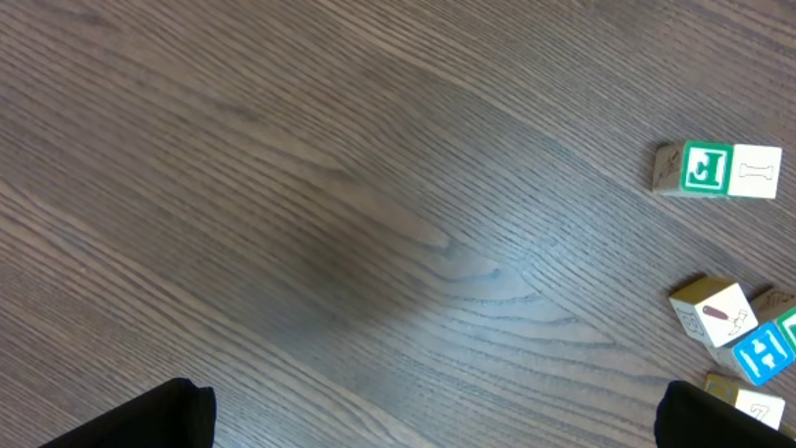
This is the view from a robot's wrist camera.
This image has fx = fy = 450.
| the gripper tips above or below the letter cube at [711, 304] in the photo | below |
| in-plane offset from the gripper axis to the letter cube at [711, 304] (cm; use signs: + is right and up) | [+18, -8] |
